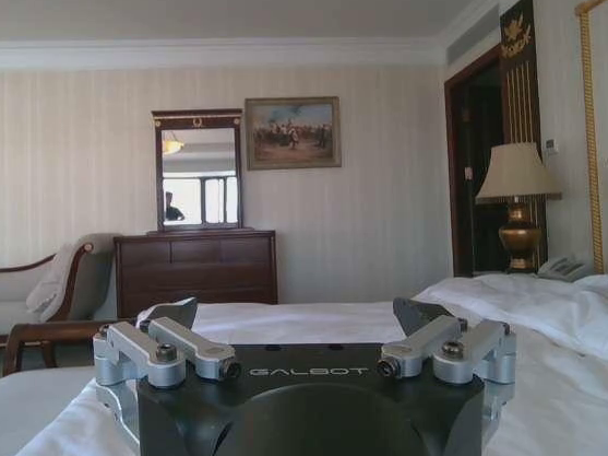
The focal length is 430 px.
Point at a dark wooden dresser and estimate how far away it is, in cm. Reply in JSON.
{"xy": [221, 265], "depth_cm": 307.6}
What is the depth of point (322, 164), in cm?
363.4
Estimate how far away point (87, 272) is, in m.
2.88
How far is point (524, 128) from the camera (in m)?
2.65
